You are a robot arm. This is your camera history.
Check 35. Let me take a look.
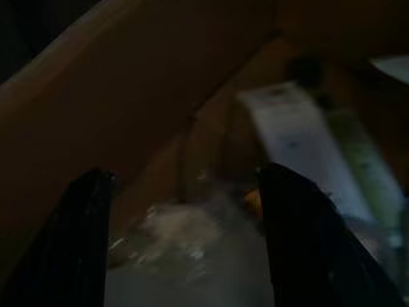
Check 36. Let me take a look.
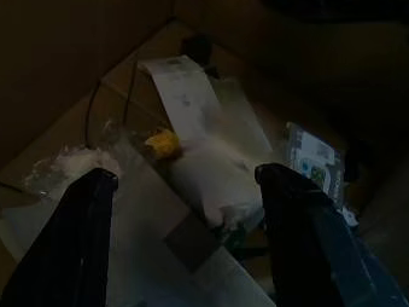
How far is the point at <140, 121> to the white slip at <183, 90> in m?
roughly 0.046 meters
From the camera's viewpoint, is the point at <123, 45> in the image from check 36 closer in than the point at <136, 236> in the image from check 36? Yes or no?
no
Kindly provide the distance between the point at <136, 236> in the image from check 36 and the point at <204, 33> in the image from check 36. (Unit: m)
roughly 0.245 meters
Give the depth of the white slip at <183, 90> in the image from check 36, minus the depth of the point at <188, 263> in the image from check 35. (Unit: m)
0.082 meters
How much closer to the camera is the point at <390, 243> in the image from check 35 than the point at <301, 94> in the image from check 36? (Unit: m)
0.164 meters
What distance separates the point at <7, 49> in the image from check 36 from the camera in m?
roughly 0.315 meters
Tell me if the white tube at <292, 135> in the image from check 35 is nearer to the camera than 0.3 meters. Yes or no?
no
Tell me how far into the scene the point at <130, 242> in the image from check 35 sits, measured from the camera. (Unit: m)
roughly 0.342 meters
